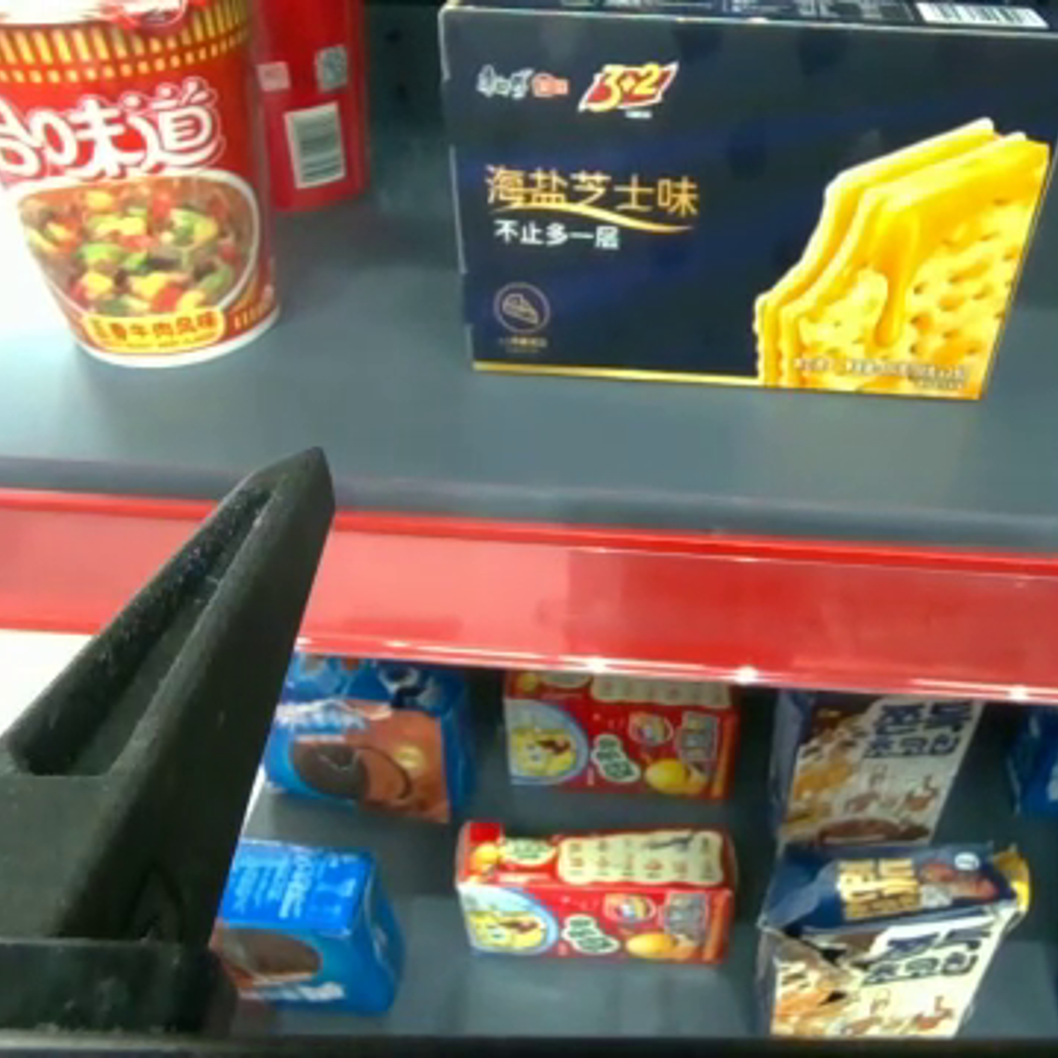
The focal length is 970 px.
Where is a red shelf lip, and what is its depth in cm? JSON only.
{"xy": [689, 601], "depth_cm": 24.0}
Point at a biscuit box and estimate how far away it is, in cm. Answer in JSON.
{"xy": [753, 192], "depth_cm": 24.6}
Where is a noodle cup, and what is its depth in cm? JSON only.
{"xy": [116, 177], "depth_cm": 25.1}
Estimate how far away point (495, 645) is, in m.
0.252
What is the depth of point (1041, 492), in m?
0.247
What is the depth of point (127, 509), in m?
0.247
